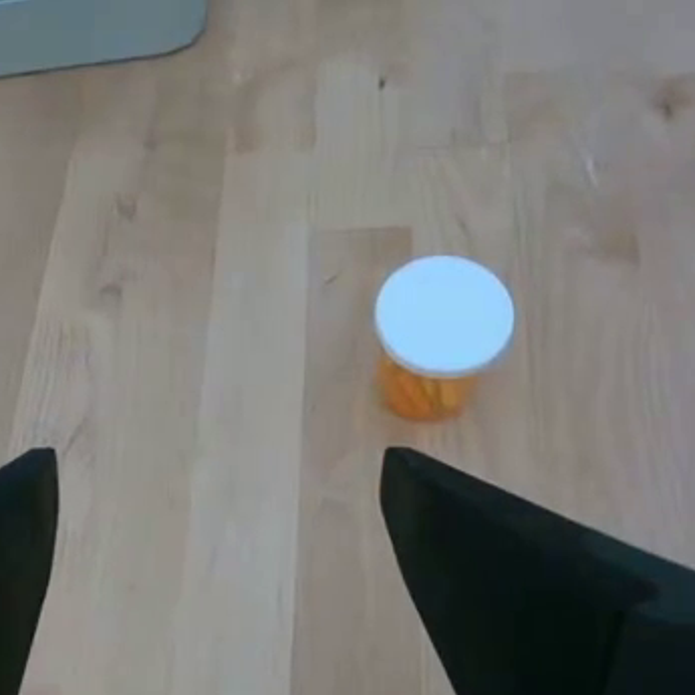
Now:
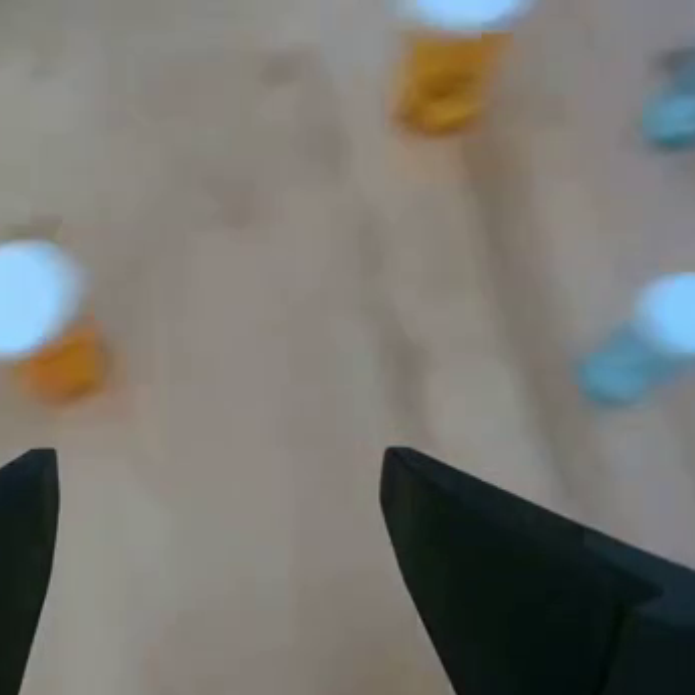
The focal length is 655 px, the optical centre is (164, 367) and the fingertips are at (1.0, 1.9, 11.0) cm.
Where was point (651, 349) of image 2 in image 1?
out of view
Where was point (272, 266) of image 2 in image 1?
[664, 310]
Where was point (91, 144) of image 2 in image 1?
[444, 157]
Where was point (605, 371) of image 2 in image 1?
out of view
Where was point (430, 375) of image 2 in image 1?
out of view
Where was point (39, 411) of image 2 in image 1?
[391, 424]
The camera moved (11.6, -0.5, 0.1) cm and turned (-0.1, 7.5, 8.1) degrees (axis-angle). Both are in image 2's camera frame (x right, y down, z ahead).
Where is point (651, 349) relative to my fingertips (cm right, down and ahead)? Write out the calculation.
Match in image 1: out of view, so can't triangulate
Depth by eye ~ 19.8 cm
Right of the camera ~ 14.9 cm
Down from the camera ~ -0.5 cm
From the fingertips = (right, down, depth) - fingertips = (14.9, -0.5, 19.8) - (1.0, 1.9, 11.0) = (13.9, -2.4, 8.8) cm
Is that point where the fingertips would close? no
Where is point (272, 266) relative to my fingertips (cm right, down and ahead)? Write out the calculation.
Match in image 1: (664, 310)
Lens distortion: small
Without the rotation = (664, 310) rotated by (0.1, -7.5, -8.1) degrees = (529, 255)
Shift in x = 529 - 272 = 257 px
Pixels from centre = 529 - 164 = 365 px
Depth = (focal length * move right - pixels from centre * move ahead) / shift = (655 * 11.6 - 365 * 0.1) / 257 = (7598 - 36.5) / 257 = 7561.5 / 257 = 29.4 cm
Right of the camera = (x - centre x) * depth / focal length = (272 - 164) * 29.4 / 655 = 4.8 cm
Down from the camera = (y - centre y) * depth / focal length = (266 - 367) * 29.4 / 655 = -4.5 cm
From the fingertips = (right, down, depth) - fingertips = (4.8, -4.5, 29.4) - (1.0, 1.9, 11.0) = (3.8, -6.4, 18.4) cm
Is that point where the fingertips would close? no
